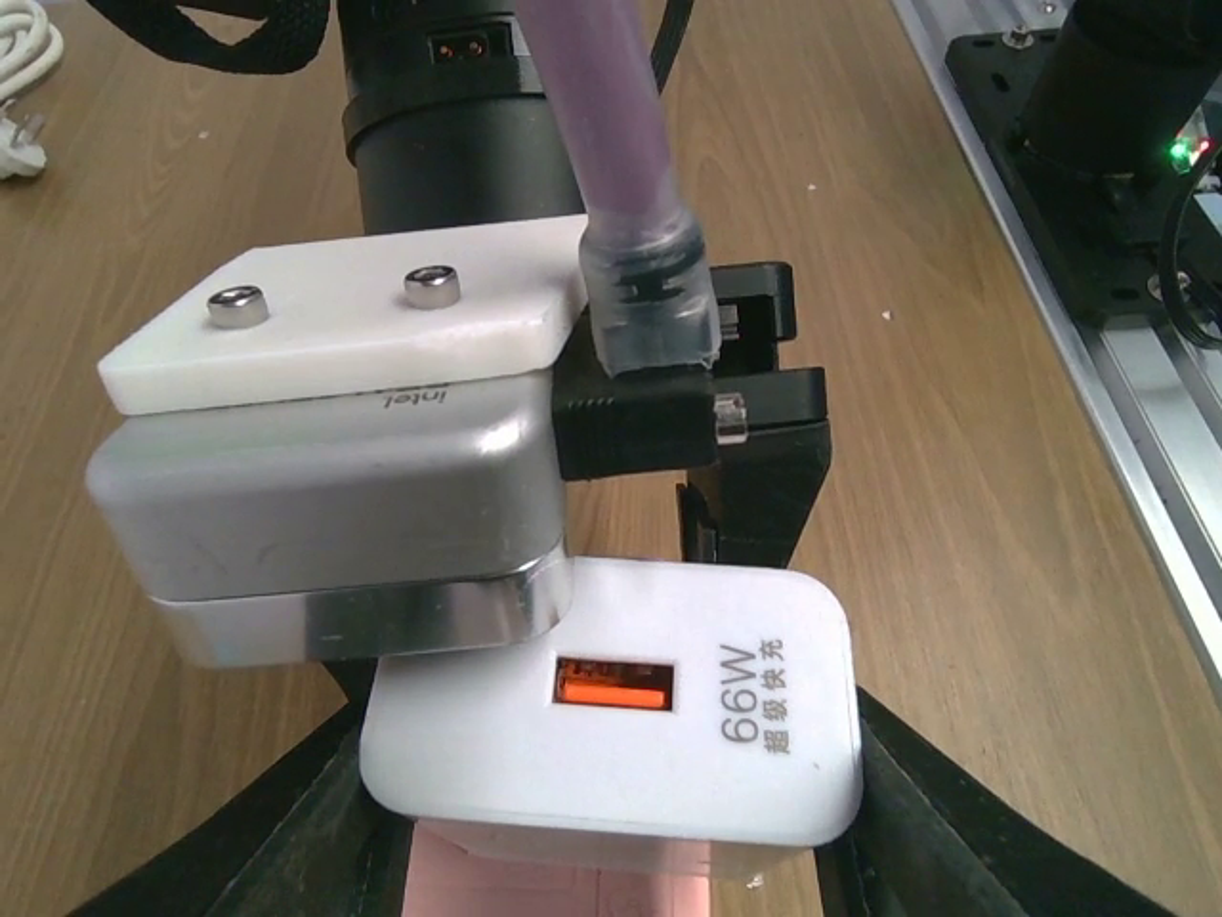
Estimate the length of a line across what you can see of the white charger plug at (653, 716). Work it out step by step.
True size ~ 5.1 cm
Opposite edges: (371, 701), (857, 728)
Size in pixels = sqrt((857 - 371)**2 + (728 - 701)**2) = 487 px
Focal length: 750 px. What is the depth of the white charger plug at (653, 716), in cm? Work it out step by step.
Depth = focal length * true size / size in pixels = 750 * 5.1 / 487 = 7.9 cm
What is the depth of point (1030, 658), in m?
0.235
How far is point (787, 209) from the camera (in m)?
0.347
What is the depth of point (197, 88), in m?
0.425
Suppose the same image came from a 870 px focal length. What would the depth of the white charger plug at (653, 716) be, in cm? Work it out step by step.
Depth = focal length * true size / size in pixels = 870 * 5.1 / 487 = 9.1 cm
